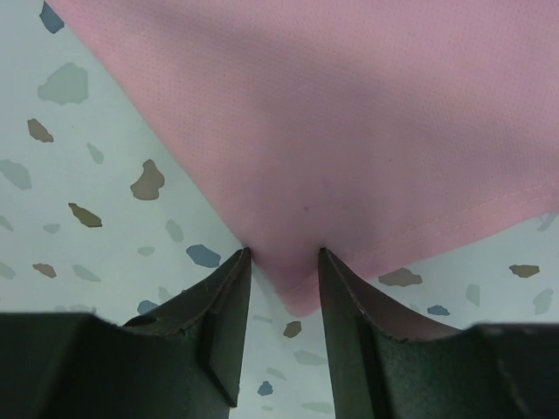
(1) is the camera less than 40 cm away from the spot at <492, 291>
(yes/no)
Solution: yes
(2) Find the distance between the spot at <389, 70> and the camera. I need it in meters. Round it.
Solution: 0.11 m
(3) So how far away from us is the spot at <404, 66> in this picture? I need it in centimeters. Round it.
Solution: 11 cm
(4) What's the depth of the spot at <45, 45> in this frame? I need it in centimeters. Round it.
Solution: 11 cm
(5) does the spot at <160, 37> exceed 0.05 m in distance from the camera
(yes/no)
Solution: yes
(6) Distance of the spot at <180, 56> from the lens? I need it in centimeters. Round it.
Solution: 11 cm
